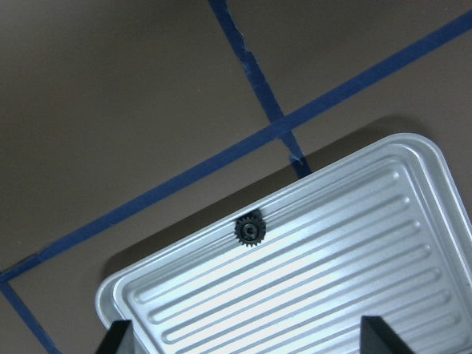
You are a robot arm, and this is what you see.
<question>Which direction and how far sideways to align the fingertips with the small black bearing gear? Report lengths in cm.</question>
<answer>right by 1.0 centimetres</answer>
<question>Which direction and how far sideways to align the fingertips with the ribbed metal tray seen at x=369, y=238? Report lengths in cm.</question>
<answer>right by 9.4 centimetres</answer>
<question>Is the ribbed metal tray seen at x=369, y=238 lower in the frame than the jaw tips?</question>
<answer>no</answer>
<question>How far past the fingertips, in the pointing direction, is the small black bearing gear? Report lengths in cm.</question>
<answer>approximately 9.5 centimetres</answer>
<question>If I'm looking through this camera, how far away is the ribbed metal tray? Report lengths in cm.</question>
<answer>approximately 25.9 centimetres</answer>
